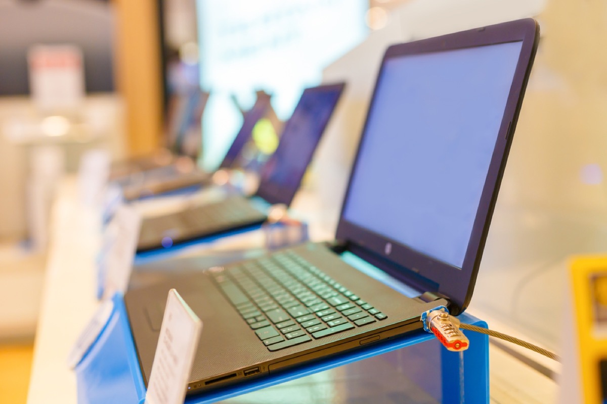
A grasp on the cable lock requires a jaw opening of about 2 cm.
From where the picture was taken, the laptop keyboard at (292, 301) is about 75 cm away.
In terms of distance to the camera, between the cable wire and the paper tag at (121, 249) the larger belongs to the paper tag.
